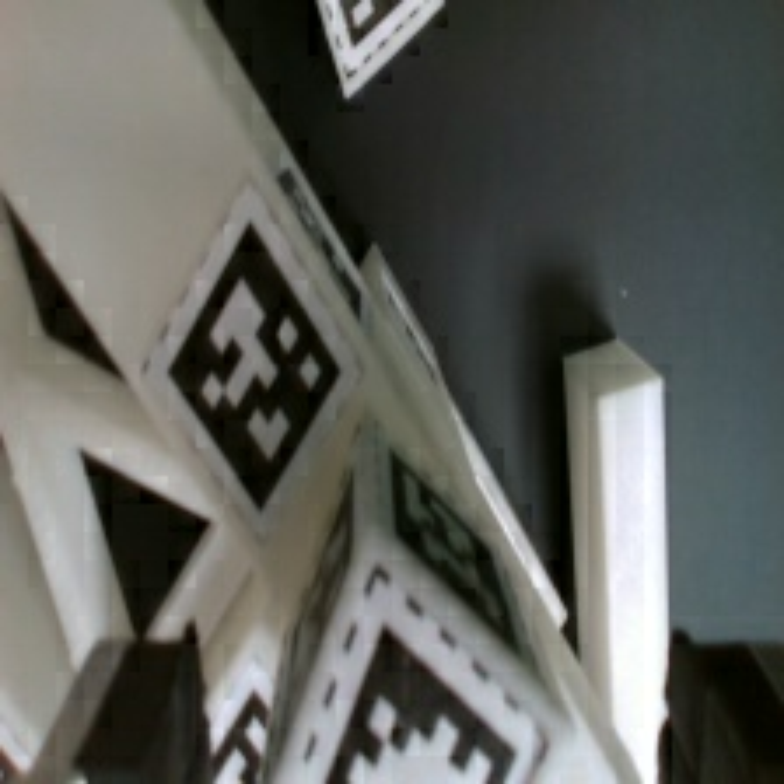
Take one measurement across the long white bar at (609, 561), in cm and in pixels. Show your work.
Real size: about 3.3 cm
Opposite edges: (574, 563), (665, 560)
Size in pixels = sqrt((665 - 574)^2 + (563 - 560)^2) = 91 px
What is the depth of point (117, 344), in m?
0.091
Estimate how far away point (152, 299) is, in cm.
9.0
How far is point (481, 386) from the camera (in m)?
0.202
